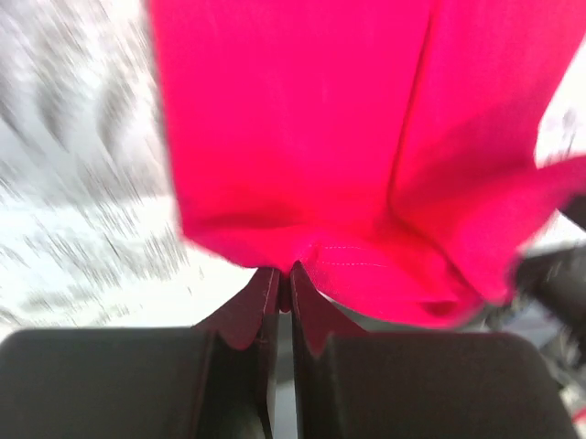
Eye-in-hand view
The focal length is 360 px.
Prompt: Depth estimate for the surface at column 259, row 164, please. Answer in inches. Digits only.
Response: 6.7

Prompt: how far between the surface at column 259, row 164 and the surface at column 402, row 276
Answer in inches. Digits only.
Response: 3.7

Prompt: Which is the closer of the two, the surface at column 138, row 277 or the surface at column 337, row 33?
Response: surface at column 337, row 33

